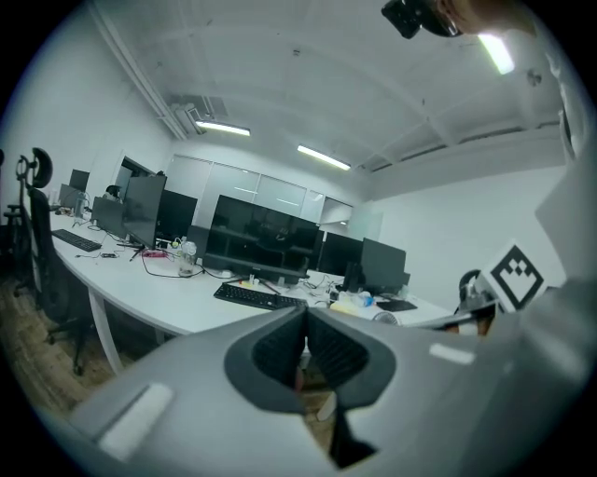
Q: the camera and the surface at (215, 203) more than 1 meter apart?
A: Yes.
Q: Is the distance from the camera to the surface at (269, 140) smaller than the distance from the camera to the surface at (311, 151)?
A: No.
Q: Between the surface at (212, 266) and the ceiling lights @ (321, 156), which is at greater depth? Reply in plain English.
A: The ceiling lights @ (321, 156), I'd say.
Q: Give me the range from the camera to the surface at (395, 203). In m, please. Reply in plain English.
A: That's 2.72 meters.
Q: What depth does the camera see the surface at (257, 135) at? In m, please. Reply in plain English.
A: 2.99 meters, roughly.
